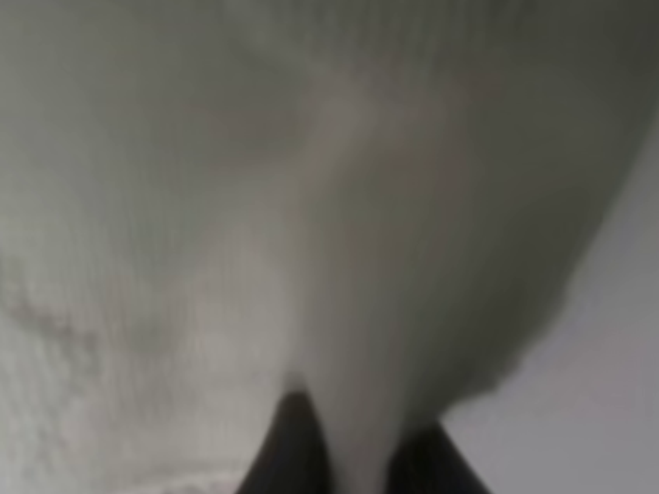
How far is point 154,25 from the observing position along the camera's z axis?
104 mm

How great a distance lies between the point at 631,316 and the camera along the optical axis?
11.8 cm

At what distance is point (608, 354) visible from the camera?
0.396 ft

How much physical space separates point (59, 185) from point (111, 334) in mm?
21

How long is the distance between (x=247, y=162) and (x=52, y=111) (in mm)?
23

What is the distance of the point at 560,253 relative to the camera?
0.377 feet

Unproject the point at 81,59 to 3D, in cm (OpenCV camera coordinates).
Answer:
(-2.8, -2.1, 10.6)

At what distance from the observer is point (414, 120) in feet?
0.36

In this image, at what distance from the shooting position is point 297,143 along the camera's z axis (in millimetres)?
110

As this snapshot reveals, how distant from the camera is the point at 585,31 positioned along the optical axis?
0.339ft

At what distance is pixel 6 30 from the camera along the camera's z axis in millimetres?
104

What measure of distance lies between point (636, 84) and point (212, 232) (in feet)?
0.17

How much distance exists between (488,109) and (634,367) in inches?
1.53

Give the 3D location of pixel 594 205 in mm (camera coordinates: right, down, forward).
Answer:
(31, -5, 112)

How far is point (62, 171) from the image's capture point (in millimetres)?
113

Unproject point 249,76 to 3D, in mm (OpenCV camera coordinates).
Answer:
(-9, -19, 107)

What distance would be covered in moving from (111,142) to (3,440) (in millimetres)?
48

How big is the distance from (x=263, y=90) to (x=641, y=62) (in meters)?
0.04
